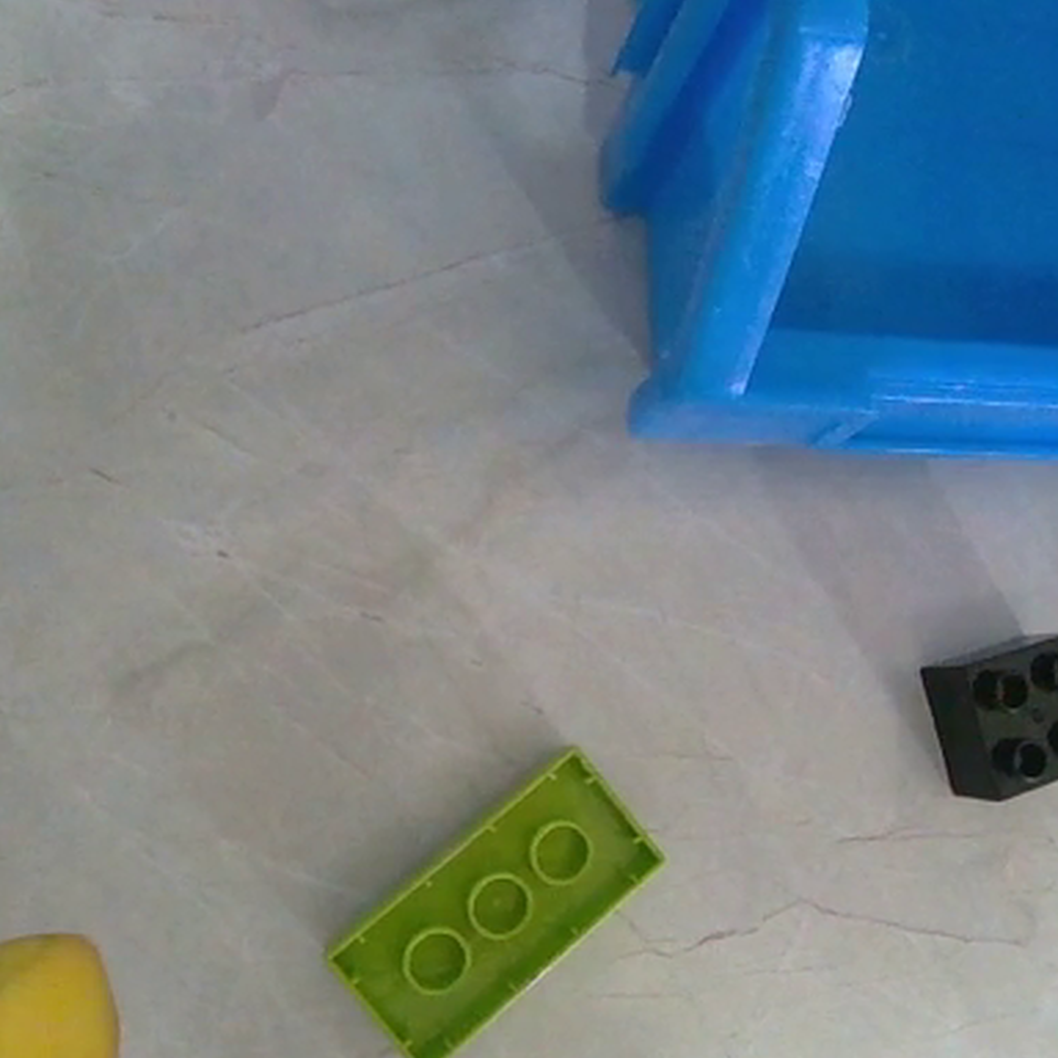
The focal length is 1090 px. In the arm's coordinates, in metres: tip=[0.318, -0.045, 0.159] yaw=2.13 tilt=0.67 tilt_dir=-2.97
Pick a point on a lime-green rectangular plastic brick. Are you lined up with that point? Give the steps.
Lime-green rectangular plastic brick: pixel (500, 907)
Going straight down, the gripper lands at: (457, 859)
Offset right in the image: about 0.009 m
Offset up in the image: about -0.010 m
Image right, in the arm's axes = (cos(yaw), sin(yaw)) = (cos(2.13), sin(2.13)) = (-0.531, 0.848)
Image up, in the arm's axes = (-sin(yaw), cos(yaw)) = (-0.848, -0.531)
Move = offset right * image right + offset up * image up = 0.009 * (-0.531, 0.848) + (-0.010) * (-0.848, -0.531) = (0.004, 0.013) m
New position = tip + move = (0.318, -0.045) + (0.004, 0.013) = (0.322, -0.032) m
Distance to move = sqrt(0.004^2 + 0.013^2) = 0.014 m
Lined up (within 0.02 m)? 0.014 < 0.02, so yes
